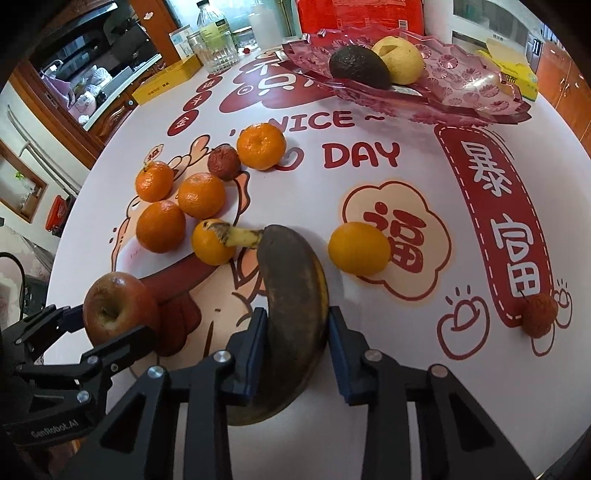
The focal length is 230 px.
As seen in the photo, which lies farther from the camera: the spot at pixel (234,115) or the spot at pixel (337,222)?
A: the spot at pixel (337,222)
B: the spot at pixel (234,115)
B
Say the depth of the spot at pixel (212,305).
A: 0.32 m
B: 0.15 m
C: 0.68 m
D: 0.07 m
B
Is it the spot at pixel (487,209) or the spot at pixel (135,192) that's farther from the camera?
A: the spot at pixel (487,209)
B: the spot at pixel (135,192)
B
For the spot at pixel (324,405) and the spot at pixel (435,87), which is farther from the camera?
A: the spot at pixel (324,405)
B: the spot at pixel (435,87)
B
